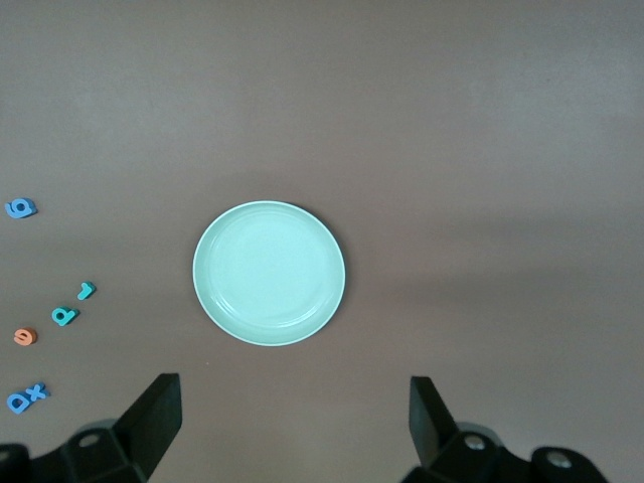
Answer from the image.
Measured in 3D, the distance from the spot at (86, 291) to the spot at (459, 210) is 52.1 cm.
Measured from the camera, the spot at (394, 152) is 49.2 cm away.
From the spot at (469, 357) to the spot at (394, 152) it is 30.8 cm.
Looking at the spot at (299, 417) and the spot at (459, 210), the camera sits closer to the spot at (459, 210).
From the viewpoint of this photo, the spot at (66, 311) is 54.5 cm away.
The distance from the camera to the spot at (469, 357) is 55.3 cm.
